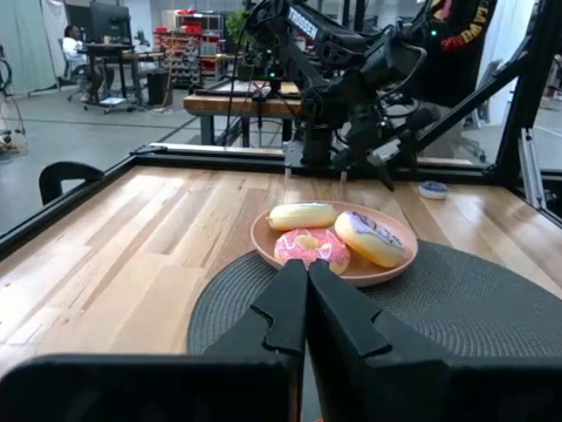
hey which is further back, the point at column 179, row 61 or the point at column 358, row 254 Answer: It's the point at column 179, row 61.
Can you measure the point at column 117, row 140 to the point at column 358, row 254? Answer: I'd say 353.4cm.
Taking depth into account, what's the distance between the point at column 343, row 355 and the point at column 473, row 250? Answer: About 47.7cm apart.
